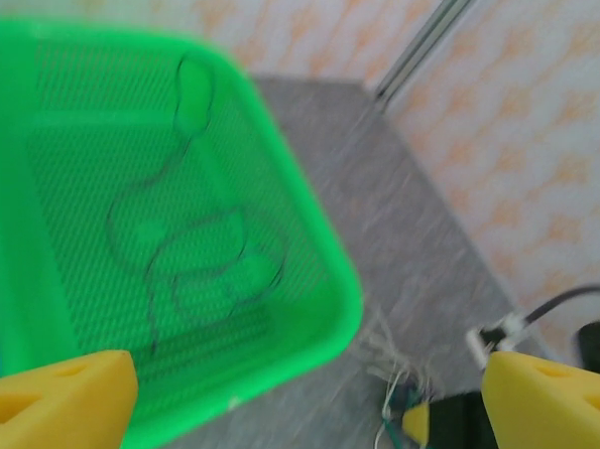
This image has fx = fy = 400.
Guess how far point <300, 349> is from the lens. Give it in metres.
Around 0.313 metres

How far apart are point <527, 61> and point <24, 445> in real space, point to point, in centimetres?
Around 74.9 centimetres

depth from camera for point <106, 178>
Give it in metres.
Around 0.405 metres

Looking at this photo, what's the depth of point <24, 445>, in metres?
Around 0.061 metres

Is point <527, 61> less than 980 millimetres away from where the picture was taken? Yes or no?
Yes

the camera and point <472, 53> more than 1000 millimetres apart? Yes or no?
No

